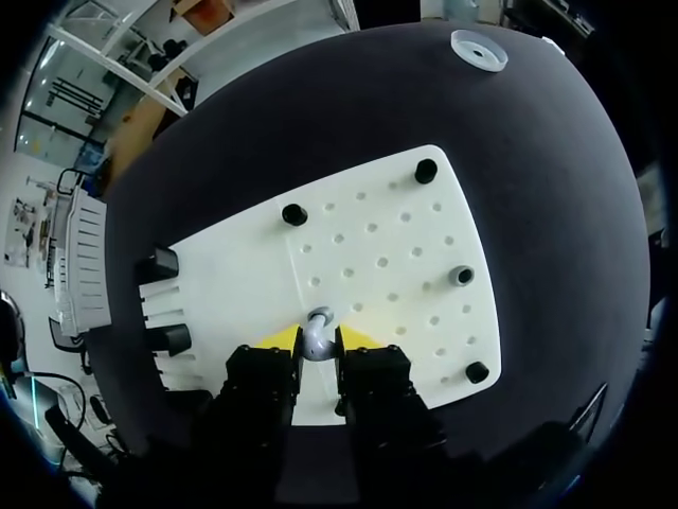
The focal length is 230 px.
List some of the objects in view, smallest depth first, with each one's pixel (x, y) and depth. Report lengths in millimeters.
- black cylindrical peg: [477, 372]; 93 mm
- black cylindrical peg: [426, 169]; 114 mm
- white plastic board: [392, 245]; 122 mm
- black cylindrical peg: [293, 214]; 131 mm

